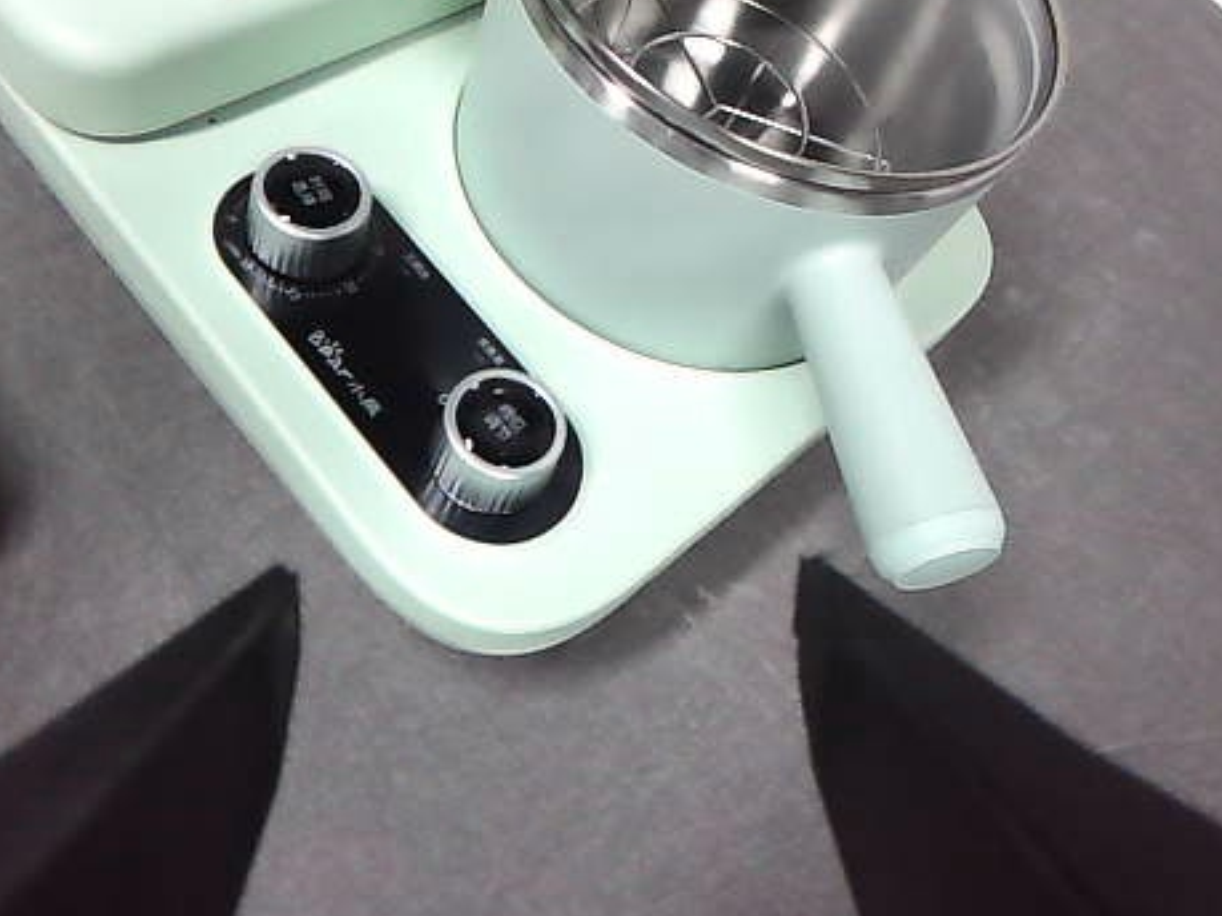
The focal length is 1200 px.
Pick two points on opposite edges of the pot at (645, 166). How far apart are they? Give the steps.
Real size ≈ 15.0 cm
Edges: (457, 144), (973, 204)
Apparent size = √((973 − 457)² + (204 − 144)²) = 519 px
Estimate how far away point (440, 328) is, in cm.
34.1
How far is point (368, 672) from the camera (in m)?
0.34
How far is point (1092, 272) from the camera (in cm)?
50.8
